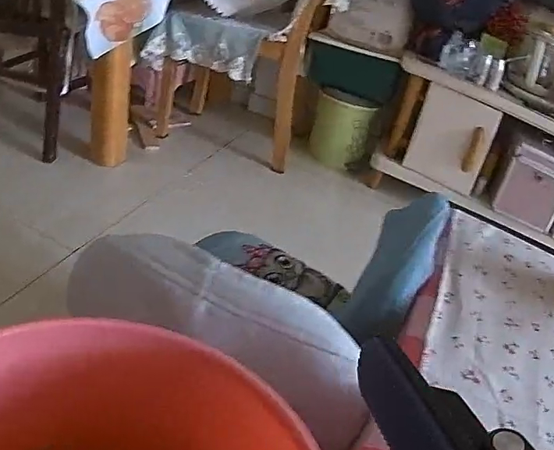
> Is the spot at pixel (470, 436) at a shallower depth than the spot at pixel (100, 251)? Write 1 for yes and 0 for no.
1
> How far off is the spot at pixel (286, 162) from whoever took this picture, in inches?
~62.4 inches
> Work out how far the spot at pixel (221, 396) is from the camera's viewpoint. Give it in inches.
~8.7 inches
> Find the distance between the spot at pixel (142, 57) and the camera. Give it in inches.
~52.5 inches
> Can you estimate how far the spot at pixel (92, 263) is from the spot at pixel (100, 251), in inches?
~0.5 inches
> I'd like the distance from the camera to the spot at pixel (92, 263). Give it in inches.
~14.2 inches
